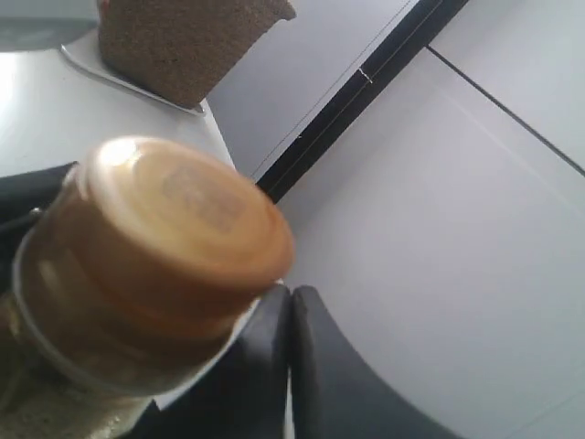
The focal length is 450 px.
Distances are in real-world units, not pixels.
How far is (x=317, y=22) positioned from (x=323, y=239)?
52.5 cm

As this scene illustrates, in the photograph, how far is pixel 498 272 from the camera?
2.538ft

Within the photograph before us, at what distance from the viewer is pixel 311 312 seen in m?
0.10

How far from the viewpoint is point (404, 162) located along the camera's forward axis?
96.4 centimetres

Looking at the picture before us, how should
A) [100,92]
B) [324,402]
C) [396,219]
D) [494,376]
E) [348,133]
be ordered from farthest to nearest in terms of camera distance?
[348,133] → [396,219] → [494,376] → [100,92] → [324,402]

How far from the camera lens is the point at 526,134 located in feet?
2.65

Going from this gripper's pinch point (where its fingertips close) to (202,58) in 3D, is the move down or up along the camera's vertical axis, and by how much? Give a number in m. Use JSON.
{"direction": "up", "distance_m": 0.248}

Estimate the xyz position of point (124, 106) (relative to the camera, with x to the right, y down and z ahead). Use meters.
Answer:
(-0.233, -0.130, 0.636)

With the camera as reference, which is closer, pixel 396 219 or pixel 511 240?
pixel 511 240

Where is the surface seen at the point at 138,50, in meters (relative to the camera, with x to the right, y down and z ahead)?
(-0.223, -0.217, 0.664)

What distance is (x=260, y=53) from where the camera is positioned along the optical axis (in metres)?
1.21

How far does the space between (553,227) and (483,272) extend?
0.433 feet

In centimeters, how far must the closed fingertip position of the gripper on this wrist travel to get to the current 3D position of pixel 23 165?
38.0

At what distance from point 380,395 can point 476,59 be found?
976 millimetres

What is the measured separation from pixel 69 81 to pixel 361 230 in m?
0.64

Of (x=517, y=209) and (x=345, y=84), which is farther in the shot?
(x=345, y=84)

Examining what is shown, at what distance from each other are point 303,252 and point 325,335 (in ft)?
3.29

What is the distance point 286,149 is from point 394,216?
309 millimetres

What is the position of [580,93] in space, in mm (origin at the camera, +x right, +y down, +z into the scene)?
(489, -179, 768)

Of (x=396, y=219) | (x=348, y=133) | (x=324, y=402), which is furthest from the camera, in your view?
(x=348, y=133)

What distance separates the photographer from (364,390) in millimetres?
72

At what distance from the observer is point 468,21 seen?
0.96 m

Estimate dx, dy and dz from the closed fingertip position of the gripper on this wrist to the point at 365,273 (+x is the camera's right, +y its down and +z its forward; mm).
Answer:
(157, 126, 834)

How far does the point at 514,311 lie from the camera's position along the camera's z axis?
2.427 ft

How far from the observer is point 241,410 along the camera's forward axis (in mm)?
64

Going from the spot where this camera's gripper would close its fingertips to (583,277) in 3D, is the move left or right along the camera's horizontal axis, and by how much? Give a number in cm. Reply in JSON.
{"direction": "right", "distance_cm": 44.2}

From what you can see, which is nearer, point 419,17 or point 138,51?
point 138,51
